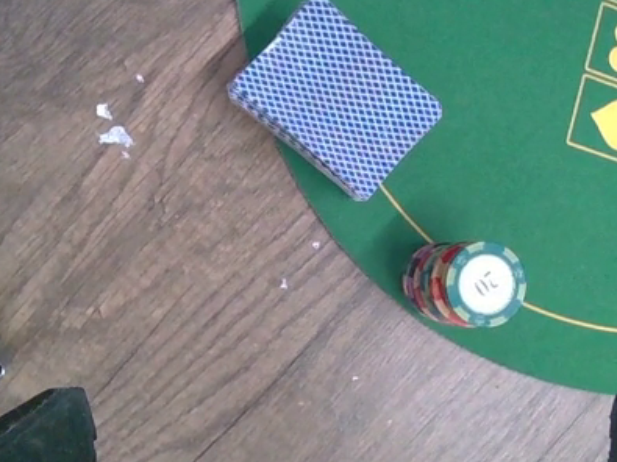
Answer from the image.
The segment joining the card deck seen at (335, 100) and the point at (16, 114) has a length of 6.3 inches.
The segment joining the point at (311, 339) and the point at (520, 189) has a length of 5.6 inches.
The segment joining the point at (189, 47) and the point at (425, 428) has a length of 9.3 inches.
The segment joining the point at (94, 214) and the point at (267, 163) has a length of 3.6 inches.
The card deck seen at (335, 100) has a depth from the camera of 11.7 inches.
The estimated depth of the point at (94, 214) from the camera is 12.4 inches.
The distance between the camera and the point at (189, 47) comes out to 12.6 inches.
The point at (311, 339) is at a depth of 12.7 inches.
